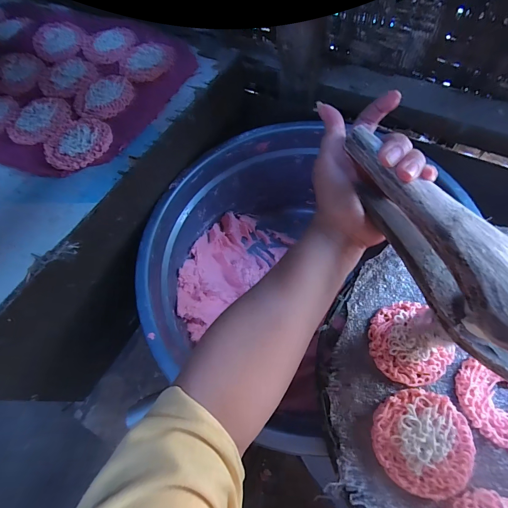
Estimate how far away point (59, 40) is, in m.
0.474
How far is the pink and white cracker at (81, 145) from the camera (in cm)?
37.5
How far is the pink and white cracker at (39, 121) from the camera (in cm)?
39.9
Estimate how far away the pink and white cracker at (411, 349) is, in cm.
29.6
